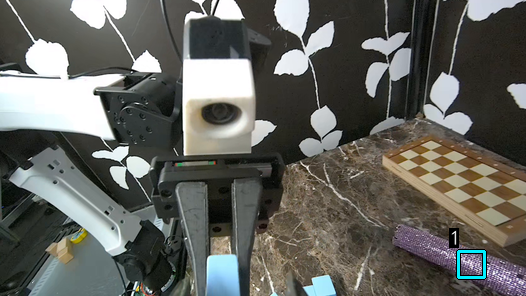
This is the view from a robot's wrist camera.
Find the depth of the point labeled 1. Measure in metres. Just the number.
0.290

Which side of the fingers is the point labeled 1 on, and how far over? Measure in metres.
right by 0.324

